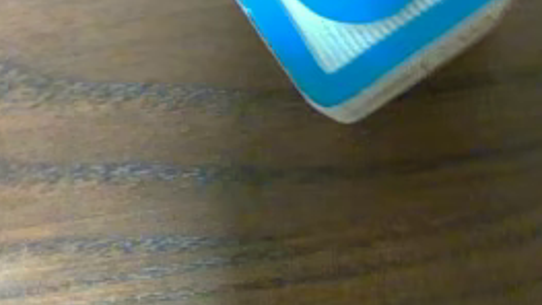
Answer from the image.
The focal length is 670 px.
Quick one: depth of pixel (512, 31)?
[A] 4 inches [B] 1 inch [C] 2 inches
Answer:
A
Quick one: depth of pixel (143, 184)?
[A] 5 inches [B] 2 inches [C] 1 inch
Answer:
A
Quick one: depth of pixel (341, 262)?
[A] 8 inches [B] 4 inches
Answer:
B
